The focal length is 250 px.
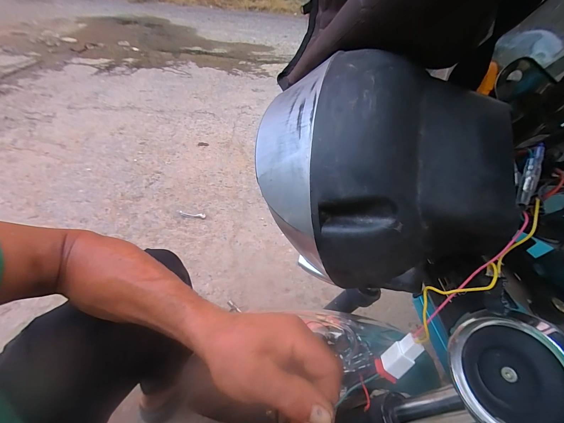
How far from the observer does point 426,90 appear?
0.164 m

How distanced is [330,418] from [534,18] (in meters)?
0.462

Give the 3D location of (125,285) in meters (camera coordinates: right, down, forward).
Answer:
(-0.169, 0.080, 0.275)

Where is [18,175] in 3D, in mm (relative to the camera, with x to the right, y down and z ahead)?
(-1290, -178, 1245)

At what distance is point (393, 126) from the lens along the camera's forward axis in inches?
5.53

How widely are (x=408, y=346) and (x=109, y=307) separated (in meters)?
0.298

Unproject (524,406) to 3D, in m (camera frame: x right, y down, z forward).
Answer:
(0.149, 0.120, 0.156)

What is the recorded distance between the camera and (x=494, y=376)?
0.173 meters

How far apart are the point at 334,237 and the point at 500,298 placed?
11.2 centimetres

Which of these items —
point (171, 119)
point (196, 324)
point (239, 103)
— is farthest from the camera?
point (239, 103)

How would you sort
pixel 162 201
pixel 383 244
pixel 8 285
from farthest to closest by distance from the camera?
pixel 162 201 > pixel 8 285 > pixel 383 244

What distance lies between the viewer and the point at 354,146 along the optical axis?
0.446 ft

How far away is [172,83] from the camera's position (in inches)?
90.37

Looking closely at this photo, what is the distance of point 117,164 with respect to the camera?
137.1 cm

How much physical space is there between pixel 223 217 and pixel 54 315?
0.793 metres

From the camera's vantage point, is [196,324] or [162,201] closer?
[196,324]

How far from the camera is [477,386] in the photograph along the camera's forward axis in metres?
0.179

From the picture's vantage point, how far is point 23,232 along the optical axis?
27.8 cm

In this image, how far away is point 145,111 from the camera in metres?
1.836

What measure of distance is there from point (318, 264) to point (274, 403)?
100 millimetres

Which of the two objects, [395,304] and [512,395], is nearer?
[512,395]

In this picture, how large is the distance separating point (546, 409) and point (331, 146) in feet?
0.647

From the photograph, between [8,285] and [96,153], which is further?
[96,153]
